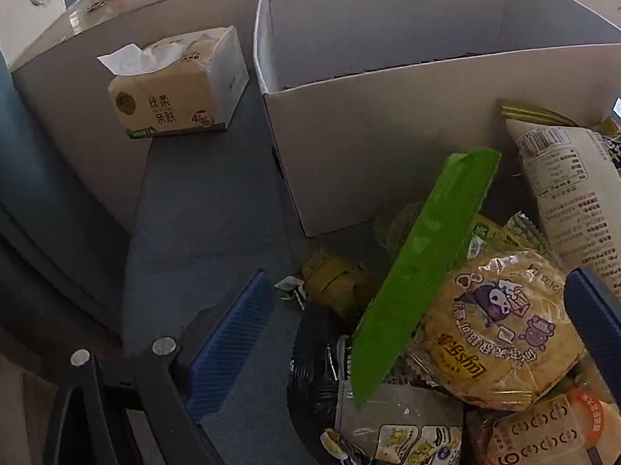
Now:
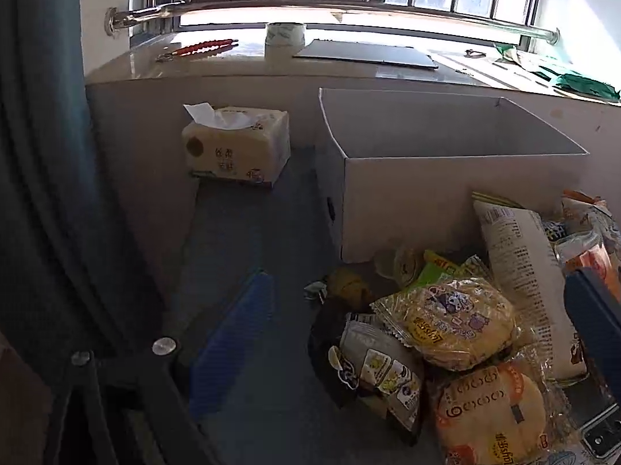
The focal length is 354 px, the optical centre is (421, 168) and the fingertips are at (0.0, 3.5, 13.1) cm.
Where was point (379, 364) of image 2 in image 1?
[401, 440]
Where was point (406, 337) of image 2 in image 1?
[428, 370]
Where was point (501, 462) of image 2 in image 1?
out of view
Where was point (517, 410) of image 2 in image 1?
[595, 453]
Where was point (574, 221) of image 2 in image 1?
out of view
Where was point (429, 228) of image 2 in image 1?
[440, 163]
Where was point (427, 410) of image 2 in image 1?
[471, 458]
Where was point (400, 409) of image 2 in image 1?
out of view
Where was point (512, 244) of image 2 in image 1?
[574, 191]
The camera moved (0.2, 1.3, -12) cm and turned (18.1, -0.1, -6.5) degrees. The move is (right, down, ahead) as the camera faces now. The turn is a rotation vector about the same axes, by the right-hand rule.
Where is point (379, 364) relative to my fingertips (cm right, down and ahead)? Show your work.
Match in image 1: (401, 440)
Lens distortion: too large to triangulate
Depth ~ 19.4 cm
Right of the camera ~ -2.6 cm
Down from the camera ~ 12.2 cm
From the fingertips = (right, down, depth) - fingertips = (-2.6, 12.2, 19.4) - (0.0, 3.5, 13.1) = (-2.6, 8.7, 6.3) cm
Between the fingers? no
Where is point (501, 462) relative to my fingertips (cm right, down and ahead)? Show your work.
Match in image 1: out of view, so can't triangulate
Depth ~ 16.1 cm
Right of the camera ~ 5.1 cm
Down from the camera ~ 18.7 cm
From the fingertips = (right, down, depth) - fingertips = (5.1, 18.7, 16.1) - (0.0, 3.5, 13.1) = (5.1, 15.2, 3.0) cm
Between the fingers? no
